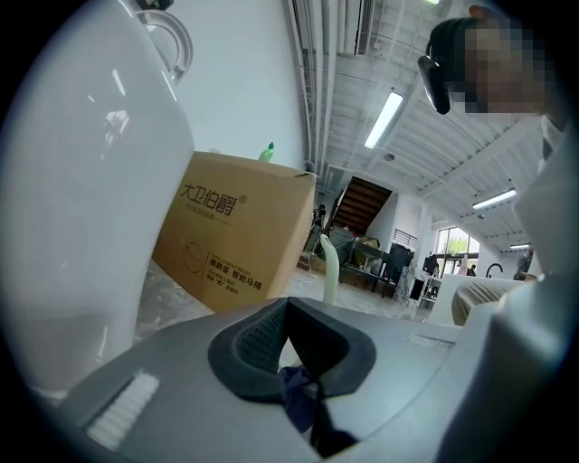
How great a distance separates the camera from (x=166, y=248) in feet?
1.78

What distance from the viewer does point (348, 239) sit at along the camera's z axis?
2.98 meters

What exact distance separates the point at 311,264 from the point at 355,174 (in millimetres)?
2501

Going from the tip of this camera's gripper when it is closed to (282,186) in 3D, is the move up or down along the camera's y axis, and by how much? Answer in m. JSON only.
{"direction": "up", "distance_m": 0.216}

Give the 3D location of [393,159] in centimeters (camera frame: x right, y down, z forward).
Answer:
(193.4, -131.4, 200.4)

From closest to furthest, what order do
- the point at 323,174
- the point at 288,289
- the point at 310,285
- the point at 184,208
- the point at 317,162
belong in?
the point at 184,208
the point at 288,289
the point at 310,285
the point at 317,162
the point at 323,174

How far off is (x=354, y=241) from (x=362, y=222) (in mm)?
2024

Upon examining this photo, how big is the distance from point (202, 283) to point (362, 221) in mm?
4655

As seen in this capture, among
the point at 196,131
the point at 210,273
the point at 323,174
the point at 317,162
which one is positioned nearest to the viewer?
the point at 210,273

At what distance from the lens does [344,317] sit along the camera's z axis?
0.07m

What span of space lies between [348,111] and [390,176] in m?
1.94

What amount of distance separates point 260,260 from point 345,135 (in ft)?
10.09

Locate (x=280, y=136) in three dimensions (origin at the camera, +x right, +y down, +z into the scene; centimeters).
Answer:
(-11.7, -128.9, 164.9)

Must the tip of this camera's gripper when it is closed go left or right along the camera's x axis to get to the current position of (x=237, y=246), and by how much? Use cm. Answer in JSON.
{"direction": "left", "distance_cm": 19.7}

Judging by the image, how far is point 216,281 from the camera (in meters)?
0.48

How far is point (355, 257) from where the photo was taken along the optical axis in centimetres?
282.1

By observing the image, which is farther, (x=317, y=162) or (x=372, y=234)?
(x=372, y=234)

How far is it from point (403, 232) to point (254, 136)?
4039 millimetres

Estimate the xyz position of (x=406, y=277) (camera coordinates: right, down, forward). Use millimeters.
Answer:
(2493, 992, 2279)

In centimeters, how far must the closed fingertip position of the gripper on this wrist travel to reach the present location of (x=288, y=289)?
107.2

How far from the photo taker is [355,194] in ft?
12.44

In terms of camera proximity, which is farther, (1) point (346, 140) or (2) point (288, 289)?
(1) point (346, 140)

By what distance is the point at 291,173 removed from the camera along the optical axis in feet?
1.64

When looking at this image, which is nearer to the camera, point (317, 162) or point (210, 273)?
point (210, 273)

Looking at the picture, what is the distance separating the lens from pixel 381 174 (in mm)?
2875

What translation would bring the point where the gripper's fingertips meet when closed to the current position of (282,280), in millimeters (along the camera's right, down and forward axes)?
(-32, 155, 433)

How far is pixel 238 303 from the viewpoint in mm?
459
